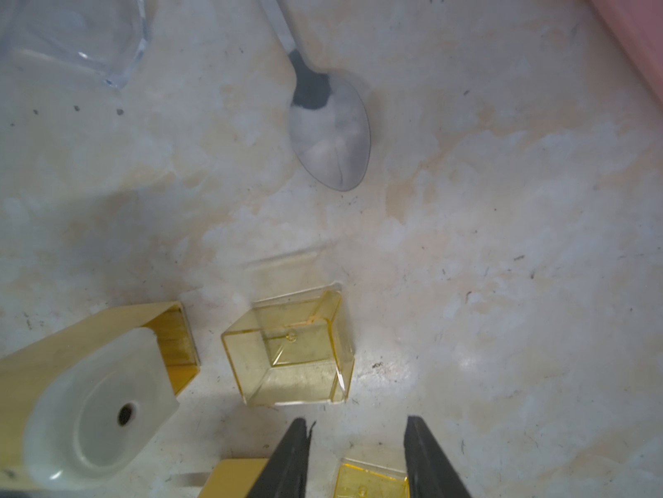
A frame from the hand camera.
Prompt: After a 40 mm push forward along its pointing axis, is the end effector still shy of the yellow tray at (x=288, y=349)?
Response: Yep

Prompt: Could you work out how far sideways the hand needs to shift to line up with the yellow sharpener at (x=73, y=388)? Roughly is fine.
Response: Left 103 mm

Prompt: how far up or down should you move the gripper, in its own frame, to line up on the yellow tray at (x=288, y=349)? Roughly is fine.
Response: Down 37 mm

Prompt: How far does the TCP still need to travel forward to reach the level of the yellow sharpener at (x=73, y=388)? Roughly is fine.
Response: 6 mm

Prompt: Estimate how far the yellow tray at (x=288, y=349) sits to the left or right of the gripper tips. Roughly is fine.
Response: Left 45 mm

